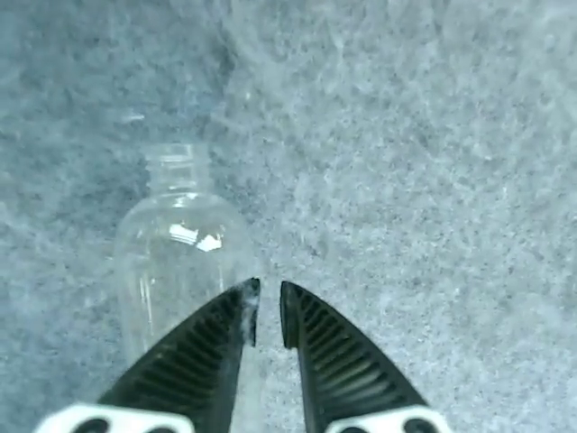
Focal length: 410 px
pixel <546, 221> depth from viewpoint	167 millimetres.
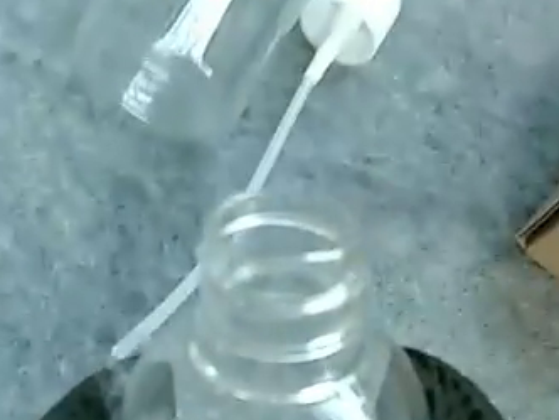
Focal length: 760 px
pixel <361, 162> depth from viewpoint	202 millimetres.
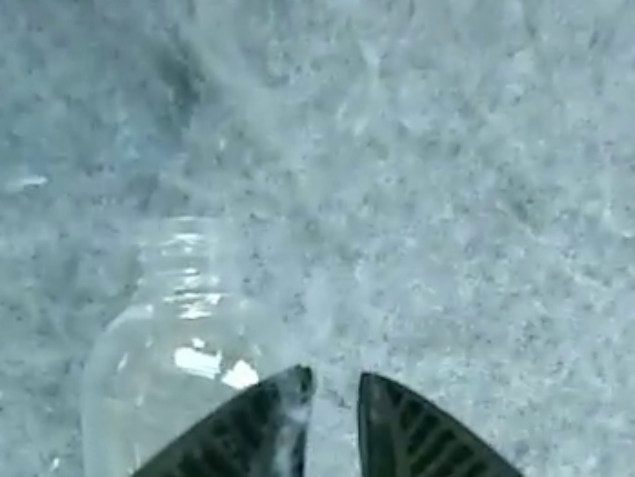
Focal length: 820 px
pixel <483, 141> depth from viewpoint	183 millimetres.
